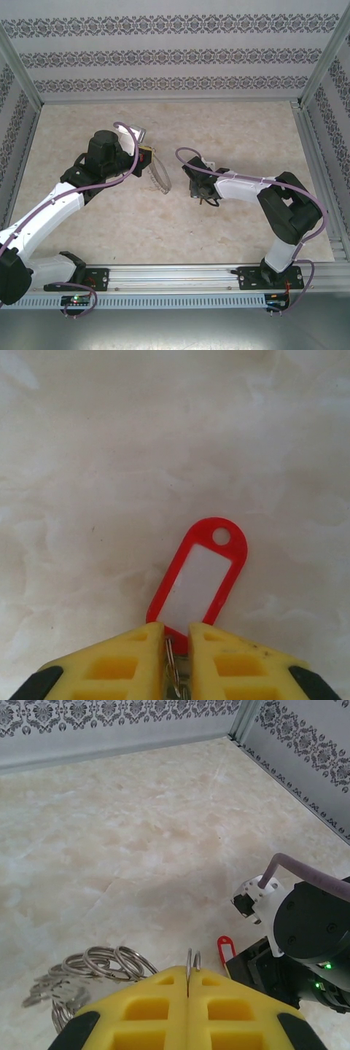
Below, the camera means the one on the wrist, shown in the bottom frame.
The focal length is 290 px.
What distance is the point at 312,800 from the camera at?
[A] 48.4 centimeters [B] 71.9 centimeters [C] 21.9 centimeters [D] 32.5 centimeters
B
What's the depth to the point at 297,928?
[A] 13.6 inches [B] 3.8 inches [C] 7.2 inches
C
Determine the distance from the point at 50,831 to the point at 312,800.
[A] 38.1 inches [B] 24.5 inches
B
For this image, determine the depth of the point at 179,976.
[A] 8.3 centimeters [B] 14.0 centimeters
A
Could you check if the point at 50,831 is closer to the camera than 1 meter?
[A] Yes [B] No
A
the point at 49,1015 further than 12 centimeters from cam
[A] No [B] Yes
B
